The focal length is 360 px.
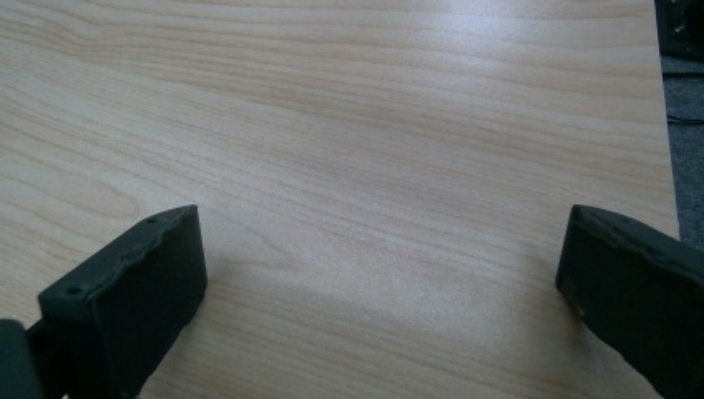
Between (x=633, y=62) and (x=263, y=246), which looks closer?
(x=263, y=246)

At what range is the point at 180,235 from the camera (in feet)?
0.25

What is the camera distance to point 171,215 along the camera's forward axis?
77mm

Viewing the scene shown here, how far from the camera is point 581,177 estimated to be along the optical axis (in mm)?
110

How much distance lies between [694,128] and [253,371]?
112.5cm

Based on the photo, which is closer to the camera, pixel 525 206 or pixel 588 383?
pixel 588 383

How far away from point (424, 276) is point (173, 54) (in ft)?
0.39

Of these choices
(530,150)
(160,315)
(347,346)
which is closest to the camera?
(160,315)

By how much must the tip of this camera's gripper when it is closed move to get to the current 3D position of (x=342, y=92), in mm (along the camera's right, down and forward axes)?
(-12, -43, 12)

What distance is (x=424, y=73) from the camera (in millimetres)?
128

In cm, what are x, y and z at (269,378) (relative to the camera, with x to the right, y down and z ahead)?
(-2.0, 4.3, 8.6)

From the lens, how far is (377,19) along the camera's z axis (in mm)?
141

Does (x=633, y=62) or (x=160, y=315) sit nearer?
(x=160, y=315)

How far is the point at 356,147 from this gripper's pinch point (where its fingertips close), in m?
0.02

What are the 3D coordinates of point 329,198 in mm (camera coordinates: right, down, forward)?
(-6, 0, 107)

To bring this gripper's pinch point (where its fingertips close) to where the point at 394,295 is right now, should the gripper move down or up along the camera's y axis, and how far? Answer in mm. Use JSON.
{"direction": "down", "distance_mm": 19}

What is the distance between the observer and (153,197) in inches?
4.23

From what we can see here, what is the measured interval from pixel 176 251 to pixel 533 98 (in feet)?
0.39

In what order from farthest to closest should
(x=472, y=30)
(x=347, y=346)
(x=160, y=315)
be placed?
(x=472, y=30)
(x=347, y=346)
(x=160, y=315)

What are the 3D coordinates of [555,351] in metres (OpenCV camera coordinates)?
(0.050, 0.038, 0.088)

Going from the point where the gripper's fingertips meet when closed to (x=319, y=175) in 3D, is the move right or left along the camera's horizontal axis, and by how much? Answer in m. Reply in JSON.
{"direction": "left", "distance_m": 0.018}

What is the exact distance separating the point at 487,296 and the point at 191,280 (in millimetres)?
73

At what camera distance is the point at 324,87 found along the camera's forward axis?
0.13 metres

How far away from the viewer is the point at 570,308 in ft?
0.30

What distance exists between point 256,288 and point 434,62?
3.87 inches

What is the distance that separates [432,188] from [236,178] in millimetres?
59

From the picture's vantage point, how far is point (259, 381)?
86 mm
